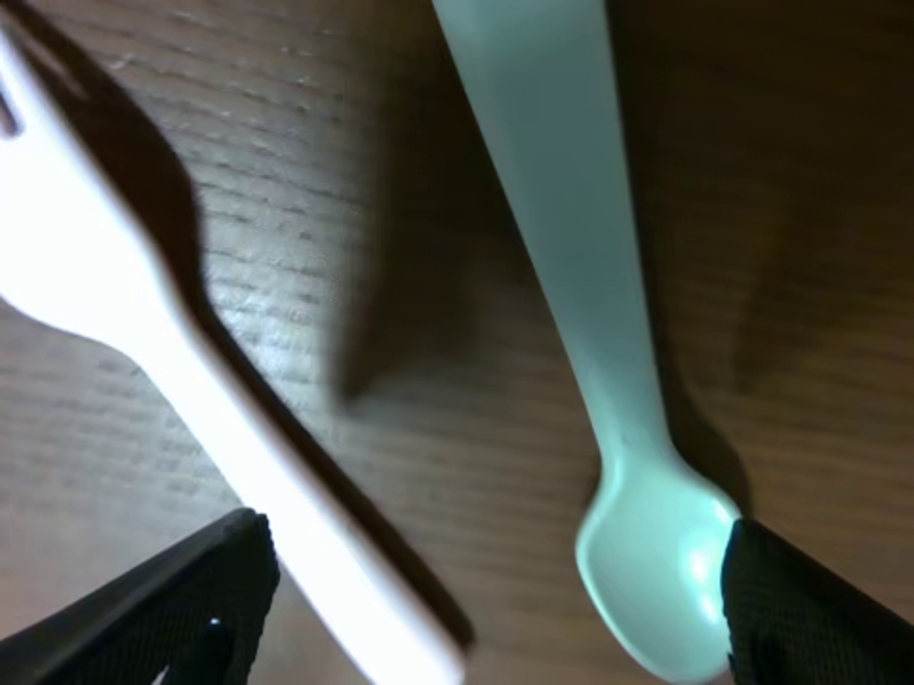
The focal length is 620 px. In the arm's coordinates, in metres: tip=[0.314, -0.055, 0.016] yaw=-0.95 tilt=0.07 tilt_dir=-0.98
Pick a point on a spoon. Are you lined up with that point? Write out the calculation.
Spoon: pixel (526, 44)
Spot straight below the gripper: (479, 459)
Offset right in the image ≈ 0.006 m
Offset up in the image ≈ 0.073 m
Image right, in the arm's axes = (cos(yaw), sin(yaw)) = (cos(-0.95), sin(-0.95)) = (0.582, -0.813)
Image up, in the arm's axes = (-sin(yaw), cos(yaw)) = (0.813, 0.582)
Move = offset right × image right + offset up × image up = 0.006 × (0.582, -0.813) + 0.073 × (0.813, 0.582) = (0.063, 0.038) m
New position = tip + move = (0.314, -0.055) + (0.063, 0.038) = (0.377, -0.017) m
Length of the move = √(0.063² + 0.038²) = 0.074 m
Lined up (within 0.02 m)? 0.074 ≥ 0.02, so no
